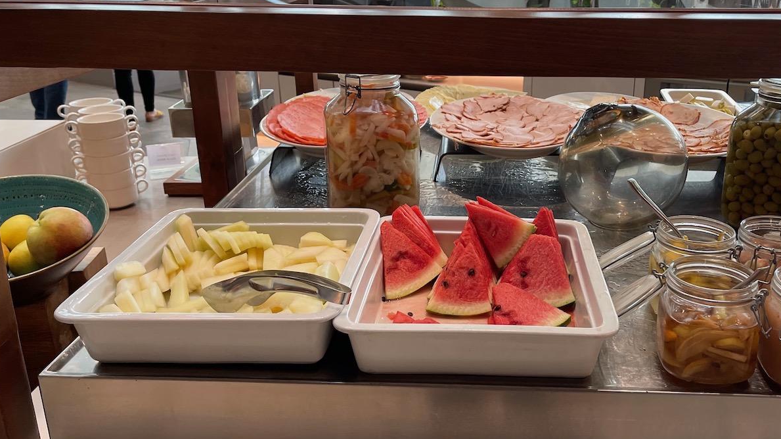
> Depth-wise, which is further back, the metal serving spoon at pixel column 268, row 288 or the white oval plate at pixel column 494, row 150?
the white oval plate
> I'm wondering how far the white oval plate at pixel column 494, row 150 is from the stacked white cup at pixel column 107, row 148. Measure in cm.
81 centimetres
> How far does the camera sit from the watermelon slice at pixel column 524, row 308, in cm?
92 centimetres
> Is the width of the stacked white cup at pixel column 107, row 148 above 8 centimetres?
yes
